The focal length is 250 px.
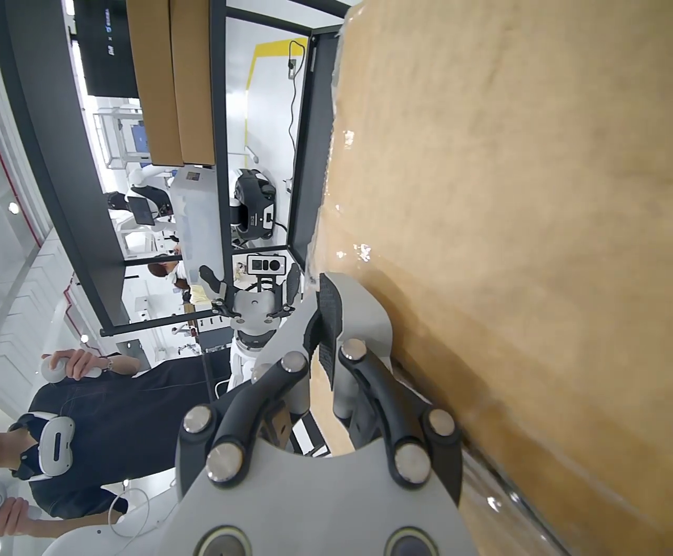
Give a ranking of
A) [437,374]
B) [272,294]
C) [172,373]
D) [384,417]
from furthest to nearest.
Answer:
[172,373]
[272,294]
[437,374]
[384,417]

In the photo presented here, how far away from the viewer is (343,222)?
12.1 centimetres

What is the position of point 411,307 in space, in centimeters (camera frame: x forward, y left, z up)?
(9.6, -3.0, -1.2)

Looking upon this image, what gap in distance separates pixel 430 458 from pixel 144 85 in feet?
1.95

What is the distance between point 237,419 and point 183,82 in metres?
0.55

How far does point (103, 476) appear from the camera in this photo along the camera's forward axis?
58.7 cm

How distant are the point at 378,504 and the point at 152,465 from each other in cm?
85.1

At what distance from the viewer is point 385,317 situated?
0.10m

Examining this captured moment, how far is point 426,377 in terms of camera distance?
0.10 meters

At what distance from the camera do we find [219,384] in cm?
72.8

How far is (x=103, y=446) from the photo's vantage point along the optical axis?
61.9cm

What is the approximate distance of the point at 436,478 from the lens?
5.4 cm

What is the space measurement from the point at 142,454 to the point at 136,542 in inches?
14.57

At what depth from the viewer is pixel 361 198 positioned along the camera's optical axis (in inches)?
4.23

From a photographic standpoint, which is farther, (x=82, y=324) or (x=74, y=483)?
(x=82, y=324)

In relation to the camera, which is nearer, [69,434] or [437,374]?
[437,374]

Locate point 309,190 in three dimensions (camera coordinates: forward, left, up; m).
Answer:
(0.865, 0.074, 0.291)

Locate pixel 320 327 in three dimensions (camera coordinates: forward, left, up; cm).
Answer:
(11.0, 0.5, -2.2)

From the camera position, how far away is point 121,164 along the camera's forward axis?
2978 millimetres

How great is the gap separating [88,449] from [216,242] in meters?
0.62

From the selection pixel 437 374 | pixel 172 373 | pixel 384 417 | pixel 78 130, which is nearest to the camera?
pixel 384 417

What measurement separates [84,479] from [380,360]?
921 mm

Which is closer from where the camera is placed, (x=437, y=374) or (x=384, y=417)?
(x=384, y=417)
